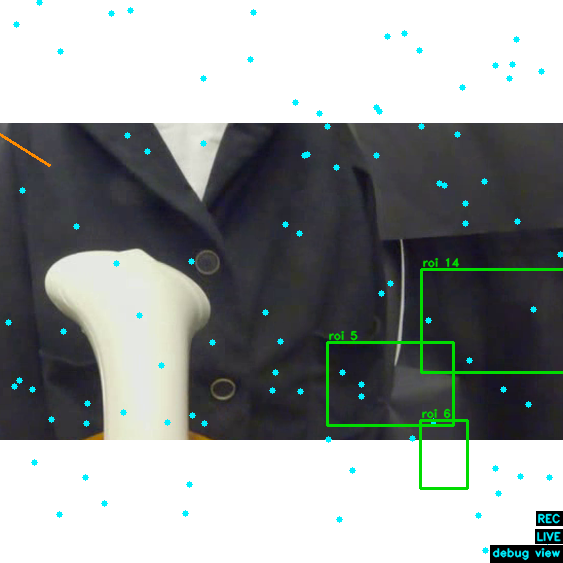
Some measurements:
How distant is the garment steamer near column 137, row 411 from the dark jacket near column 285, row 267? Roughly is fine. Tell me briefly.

Roughly 249 millimeters.

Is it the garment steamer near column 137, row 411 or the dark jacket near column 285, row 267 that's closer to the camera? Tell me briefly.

The garment steamer is nearer the lens.

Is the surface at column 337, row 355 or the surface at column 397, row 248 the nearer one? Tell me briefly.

The surface at column 337, row 355, it seems.

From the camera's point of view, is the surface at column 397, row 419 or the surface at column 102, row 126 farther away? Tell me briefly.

That's the surface at column 397, row 419.

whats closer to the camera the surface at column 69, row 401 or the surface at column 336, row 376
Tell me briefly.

The surface at column 69, row 401, by the look of it.

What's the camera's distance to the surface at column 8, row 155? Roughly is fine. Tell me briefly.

Roughly 242 millimeters from the viewpoint.

